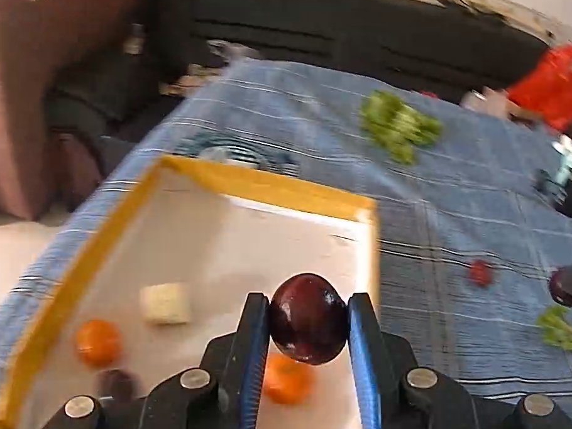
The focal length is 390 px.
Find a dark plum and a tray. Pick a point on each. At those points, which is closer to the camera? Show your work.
Dark plum: at (308, 318), depth ≈ 11.0 cm
Tray: at (192, 171), depth ≈ 39.9 cm
Compare the depths: 11.0 < 39.9
Answer: dark plum
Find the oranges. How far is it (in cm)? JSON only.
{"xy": [97, 342], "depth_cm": 23.0}
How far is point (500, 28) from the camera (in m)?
1.419
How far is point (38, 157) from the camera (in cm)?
119.5
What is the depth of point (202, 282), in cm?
32.4
